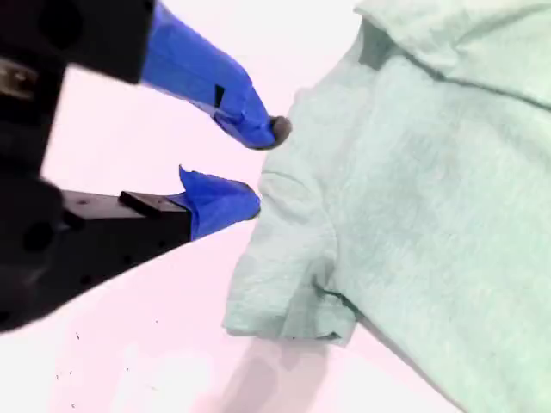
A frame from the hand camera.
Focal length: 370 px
Is the surface at column 301, row 359 farther from the camera than the surface at column 339, row 157, or is it the other way around?
the surface at column 339, row 157
So how far away from us is the surface at column 277, row 286 in this picture (m)? No need to be exact.
roughly 0.19 m
How far is the surface at column 234, row 379 from me, looking through this camera (m)? No need to be exact.
roughly 0.18 m
Range to the surface at column 306, row 280 (m)? No need to be exact.
roughly 0.19 m
Give me the range from the camera to the surface at column 104, row 334. (Unit: m) No need to be exact.
roughly 0.25 m
Camera distance of the surface at column 319, row 177 (m)? No need to be exact.
roughly 0.23 m
